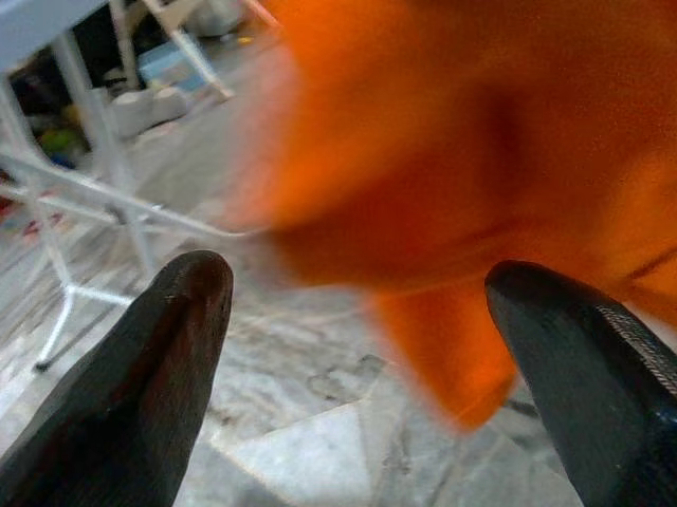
**Question:** depth of the point at x=516, y=303
(in cm) Digits only.
**Answer:** 8.7

**Question:** depth of the point at x=264, y=335
(in cm) Digits only.
**Answer:** 103.3

**Question:** depth of the point at x=585, y=372
(in cm) Digits only.
**Answer:** 6.8

**Question:** depth of the point at x=143, y=260
(in cm) Digits only.
**Answer:** 90.5

**Question:** depth of the point at x=302, y=467
(in cm) Digits only.
**Answer:** 82.7

**Question:** depth of the point at x=135, y=202
(in cm) Digits only.
**Answer:** 82.7

